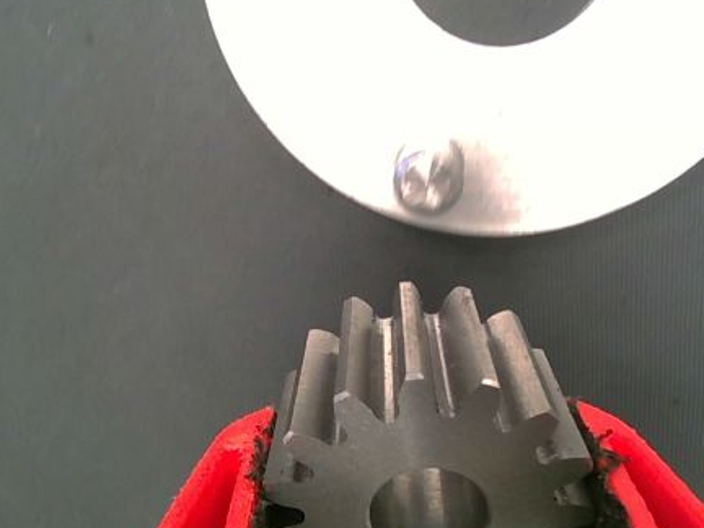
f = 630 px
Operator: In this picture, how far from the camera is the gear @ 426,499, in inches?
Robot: Around 3.5 in
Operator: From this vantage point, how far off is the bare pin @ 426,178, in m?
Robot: Around 0.152 m
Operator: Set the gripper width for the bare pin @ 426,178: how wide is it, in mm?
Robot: Around 17 mm
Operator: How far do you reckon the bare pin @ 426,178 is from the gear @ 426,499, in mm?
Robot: Around 84 mm
